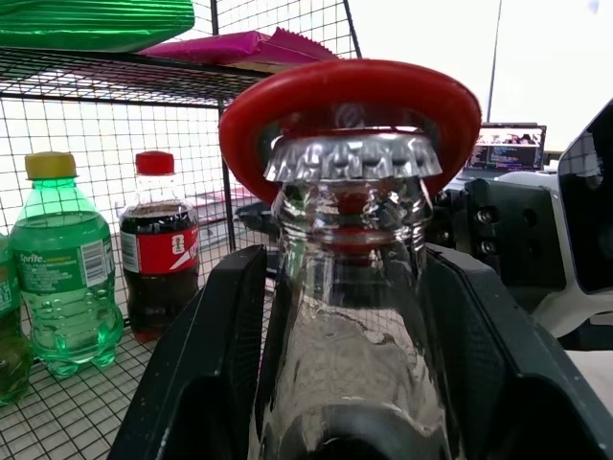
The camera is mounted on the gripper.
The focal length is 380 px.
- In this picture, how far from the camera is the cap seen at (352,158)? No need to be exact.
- The cap seen at (352,158) has a depth from the camera of 7 cm.
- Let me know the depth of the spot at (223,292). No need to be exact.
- Looking through the camera, the spot at (223,292) is about 7 cm away.
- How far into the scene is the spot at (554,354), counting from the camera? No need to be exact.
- Relative to the camera, the spot at (554,354) sits at a depth of 6 cm.
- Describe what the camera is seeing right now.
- A clear bottle with a crimped metal cap is between the dark gripper fingers with a red ring-like object behind its top, and soda bottles and snack bags sit on a wire rack to the left.
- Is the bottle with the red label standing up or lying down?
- It's standing upright.
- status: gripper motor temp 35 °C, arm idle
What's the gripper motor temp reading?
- 35 °C
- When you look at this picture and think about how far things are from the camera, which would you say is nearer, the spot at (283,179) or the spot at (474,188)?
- Checking the spot at (283,179) against the spot at (474,188), the one with less depth is the spot at (283,179).
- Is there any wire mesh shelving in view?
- Yes, there's a black wire mesh rack on the left.
